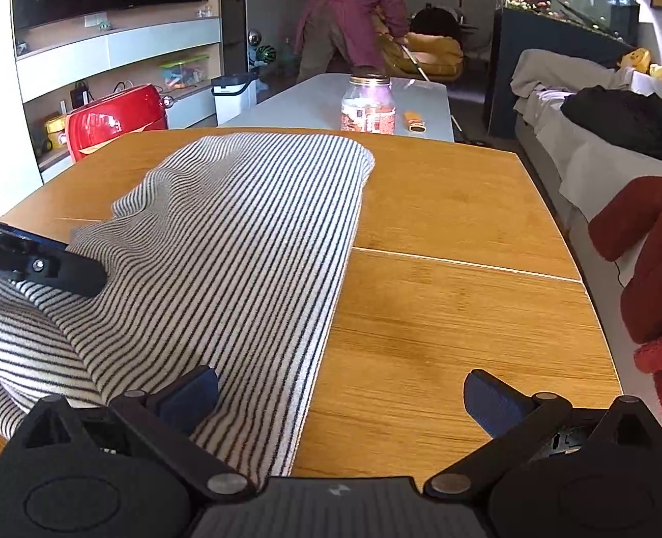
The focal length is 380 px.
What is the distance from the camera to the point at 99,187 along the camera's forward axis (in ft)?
1.20

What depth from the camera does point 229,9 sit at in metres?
2.40

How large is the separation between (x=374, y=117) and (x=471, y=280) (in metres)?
0.61

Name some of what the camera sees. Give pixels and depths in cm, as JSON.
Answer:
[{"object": "jar", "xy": [368, 102], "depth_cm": 74.3}]

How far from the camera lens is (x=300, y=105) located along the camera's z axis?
108.2 cm

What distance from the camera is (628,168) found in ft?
2.48

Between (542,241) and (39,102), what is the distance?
2.17 metres

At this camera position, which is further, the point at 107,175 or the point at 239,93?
the point at 239,93

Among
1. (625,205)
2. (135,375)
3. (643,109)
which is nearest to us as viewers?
(135,375)

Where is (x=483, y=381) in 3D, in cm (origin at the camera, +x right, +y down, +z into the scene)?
(5.0, 3.7, 11.4)

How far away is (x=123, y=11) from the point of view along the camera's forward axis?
1.59 m

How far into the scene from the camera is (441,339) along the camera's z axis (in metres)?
0.19

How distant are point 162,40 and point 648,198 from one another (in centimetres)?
247.4

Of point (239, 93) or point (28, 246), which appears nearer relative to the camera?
point (28, 246)

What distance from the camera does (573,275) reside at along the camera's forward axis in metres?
0.24

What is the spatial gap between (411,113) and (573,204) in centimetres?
61.6

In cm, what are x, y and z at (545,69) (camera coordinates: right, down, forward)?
(121.7, -116.3, 171.5)

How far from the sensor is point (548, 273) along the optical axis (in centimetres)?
23.9
